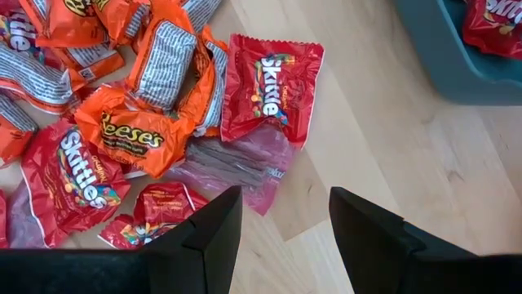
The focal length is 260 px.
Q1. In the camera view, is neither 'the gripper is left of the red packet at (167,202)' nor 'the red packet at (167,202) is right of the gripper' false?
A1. no

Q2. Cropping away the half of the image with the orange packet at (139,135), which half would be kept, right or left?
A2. right

